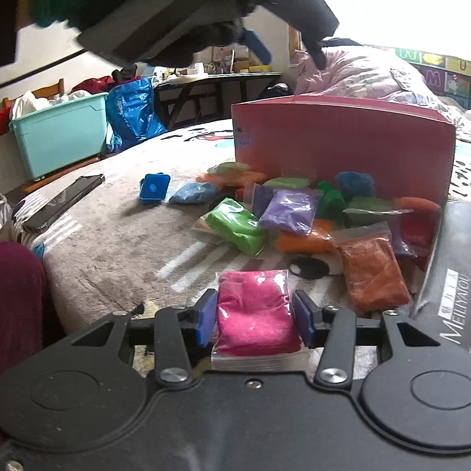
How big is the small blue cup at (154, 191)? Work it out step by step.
Actual size ≈ 3.7 cm
Opposite edges: (153, 204), (156, 173)
Apparent size = √((156 − 153)² + (204 − 173)²) = 31 px
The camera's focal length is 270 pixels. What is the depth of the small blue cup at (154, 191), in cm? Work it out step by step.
Distance = focal length × actual size ÷ apparent size = 270 × 3.7 ÷ 31 = 32.2 cm
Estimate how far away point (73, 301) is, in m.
0.19
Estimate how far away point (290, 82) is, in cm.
173.7
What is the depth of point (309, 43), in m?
0.19
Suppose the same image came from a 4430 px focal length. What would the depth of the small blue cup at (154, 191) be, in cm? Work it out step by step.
Distance = focal length × actual size ÷ apparent size = 4430 × 3.7 ÷ 31 = 528.7 cm
